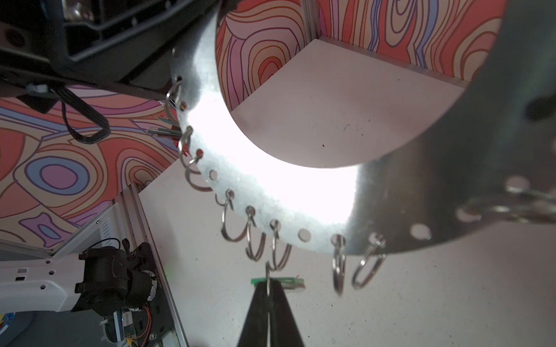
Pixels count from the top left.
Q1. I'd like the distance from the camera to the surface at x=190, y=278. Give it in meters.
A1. Estimated at 0.429 m.

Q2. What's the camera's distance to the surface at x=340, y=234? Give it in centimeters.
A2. The depth is 7.4 cm.

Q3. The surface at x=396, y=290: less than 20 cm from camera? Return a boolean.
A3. False

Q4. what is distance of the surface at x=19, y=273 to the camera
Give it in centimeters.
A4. That's 26.5 cm.

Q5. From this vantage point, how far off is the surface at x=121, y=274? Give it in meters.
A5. The depth is 0.345 m.

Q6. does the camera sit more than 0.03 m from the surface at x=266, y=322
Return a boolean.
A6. True

